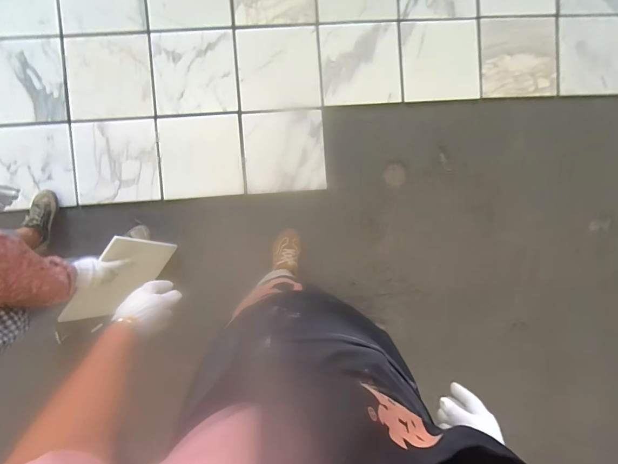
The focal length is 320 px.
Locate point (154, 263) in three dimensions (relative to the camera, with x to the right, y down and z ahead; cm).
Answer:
(-53.3, 10.9, 112.0)

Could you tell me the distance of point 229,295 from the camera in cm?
121.6

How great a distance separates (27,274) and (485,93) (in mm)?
1514

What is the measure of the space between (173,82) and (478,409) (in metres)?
1.29

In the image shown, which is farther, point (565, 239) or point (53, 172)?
point (565, 239)

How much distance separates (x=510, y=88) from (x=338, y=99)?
0.66 meters

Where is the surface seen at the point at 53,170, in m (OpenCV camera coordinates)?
(-0.883, -0.212, 1.120)

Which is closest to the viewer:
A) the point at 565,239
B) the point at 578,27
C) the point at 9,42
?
the point at 9,42

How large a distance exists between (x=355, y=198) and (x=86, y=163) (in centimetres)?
99.1

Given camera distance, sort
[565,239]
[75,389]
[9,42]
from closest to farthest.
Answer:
[75,389] → [9,42] → [565,239]

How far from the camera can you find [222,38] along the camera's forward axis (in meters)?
1.16

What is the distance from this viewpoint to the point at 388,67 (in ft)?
4.00

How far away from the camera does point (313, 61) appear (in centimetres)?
118.4

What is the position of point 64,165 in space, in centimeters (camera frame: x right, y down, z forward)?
(-84.8, -23.0, 112.4)

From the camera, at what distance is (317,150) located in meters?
1.21

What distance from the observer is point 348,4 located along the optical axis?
1.17 metres

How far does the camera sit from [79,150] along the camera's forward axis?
113.2cm

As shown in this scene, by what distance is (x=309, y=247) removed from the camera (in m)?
1.33

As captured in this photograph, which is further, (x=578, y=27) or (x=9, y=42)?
(x=578, y=27)

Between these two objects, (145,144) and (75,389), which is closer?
(75,389)

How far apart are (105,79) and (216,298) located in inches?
33.92

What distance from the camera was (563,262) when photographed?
62.86 inches

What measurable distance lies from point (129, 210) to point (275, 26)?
85.7 centimetres
